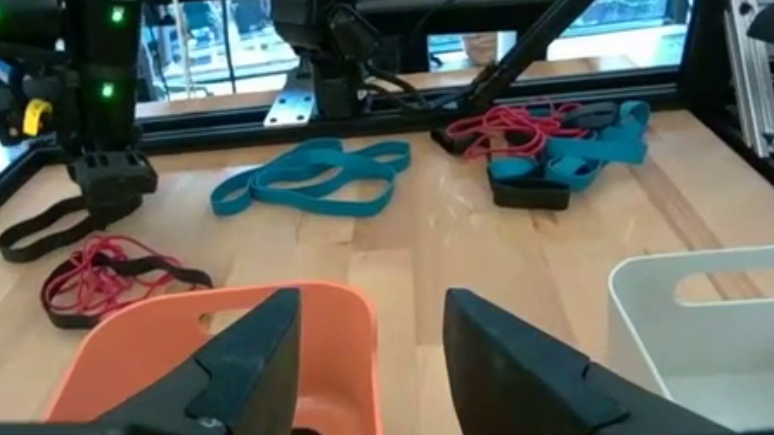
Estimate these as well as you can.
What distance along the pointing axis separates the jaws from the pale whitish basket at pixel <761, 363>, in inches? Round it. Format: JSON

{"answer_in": 6}

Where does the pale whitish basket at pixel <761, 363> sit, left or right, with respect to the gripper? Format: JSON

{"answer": "right"}

